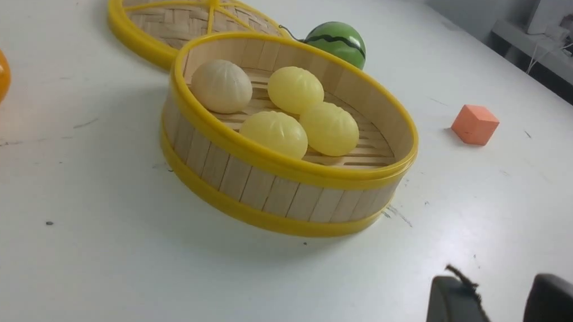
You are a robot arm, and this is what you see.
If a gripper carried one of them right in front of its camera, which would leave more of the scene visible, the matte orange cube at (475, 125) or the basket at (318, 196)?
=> the matte orange cube
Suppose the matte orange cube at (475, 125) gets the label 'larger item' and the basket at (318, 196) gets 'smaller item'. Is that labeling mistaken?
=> yes
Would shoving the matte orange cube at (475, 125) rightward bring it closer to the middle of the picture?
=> no
